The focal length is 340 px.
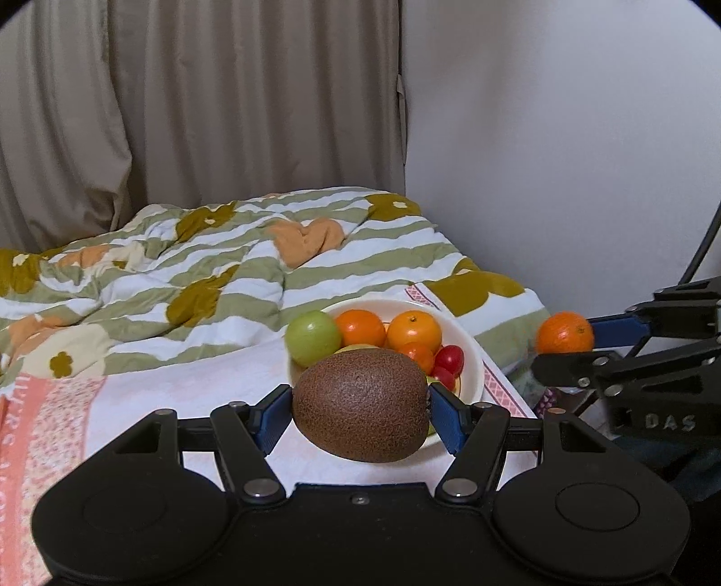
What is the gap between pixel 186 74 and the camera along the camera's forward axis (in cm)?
88.6

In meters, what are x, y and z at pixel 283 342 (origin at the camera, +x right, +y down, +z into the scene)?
(-0.096, 0.034, 0.407)

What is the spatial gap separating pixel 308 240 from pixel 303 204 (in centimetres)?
30.7

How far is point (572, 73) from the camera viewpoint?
0.49 meters

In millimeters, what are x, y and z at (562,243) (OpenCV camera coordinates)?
(501, -178, 720)

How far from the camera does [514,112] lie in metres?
0.71

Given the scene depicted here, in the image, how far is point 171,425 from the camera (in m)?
0.08

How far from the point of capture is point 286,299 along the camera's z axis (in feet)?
2.52

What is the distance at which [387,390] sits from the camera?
5.15 inches

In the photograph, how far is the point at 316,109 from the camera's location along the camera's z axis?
116.7 cm

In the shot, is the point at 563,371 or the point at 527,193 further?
the point at 527,193

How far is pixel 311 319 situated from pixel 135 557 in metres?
0.29

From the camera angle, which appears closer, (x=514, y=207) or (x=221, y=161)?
(x=514, y=207)

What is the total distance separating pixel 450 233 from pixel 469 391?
95.8 cm

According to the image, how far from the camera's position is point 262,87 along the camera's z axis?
3.326ft

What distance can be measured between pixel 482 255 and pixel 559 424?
1038 mm

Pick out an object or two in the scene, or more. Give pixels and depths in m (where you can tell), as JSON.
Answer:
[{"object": "black cable", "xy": [703, 244]}, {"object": "white wall", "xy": [563, 135], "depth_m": 0.600}, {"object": "white fruit bowl", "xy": [469, 347], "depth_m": 0.346}, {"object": "brown kiwi", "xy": [362, 406], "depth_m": 0.127}]
